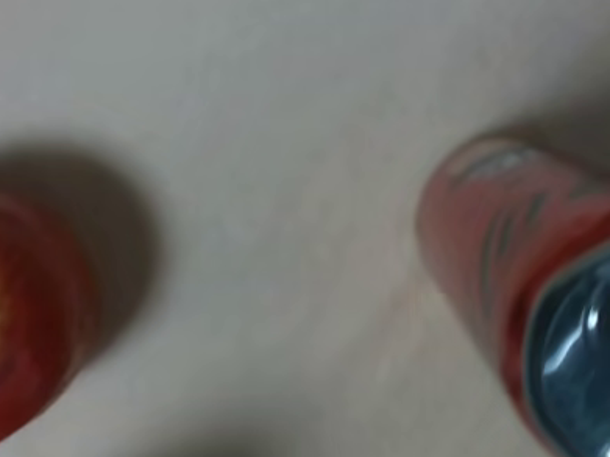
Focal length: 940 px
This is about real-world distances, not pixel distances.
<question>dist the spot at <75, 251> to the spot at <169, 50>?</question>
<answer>0.068 m</answer>
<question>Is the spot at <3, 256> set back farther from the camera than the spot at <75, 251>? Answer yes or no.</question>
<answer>no</answer>
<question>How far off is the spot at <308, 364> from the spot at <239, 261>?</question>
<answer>0.041 m</answer>
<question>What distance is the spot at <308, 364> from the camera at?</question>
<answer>0.312 m</answer>
